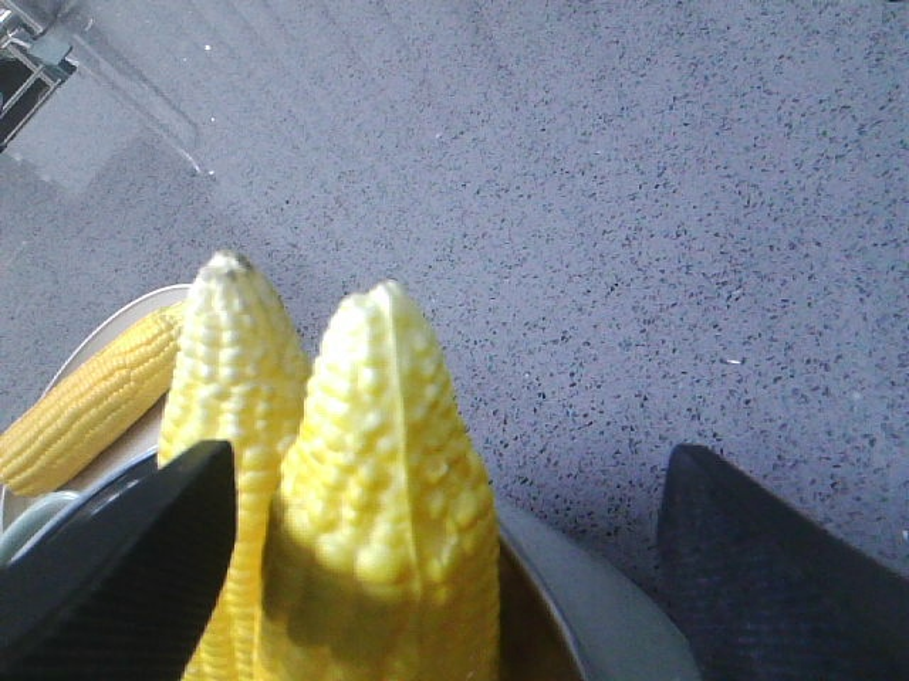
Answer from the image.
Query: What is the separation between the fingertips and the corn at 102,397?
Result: 36.0 centimeters
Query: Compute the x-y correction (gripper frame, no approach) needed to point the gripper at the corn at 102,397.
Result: left by 20.5 centimeters / down by 12.1 centimeters
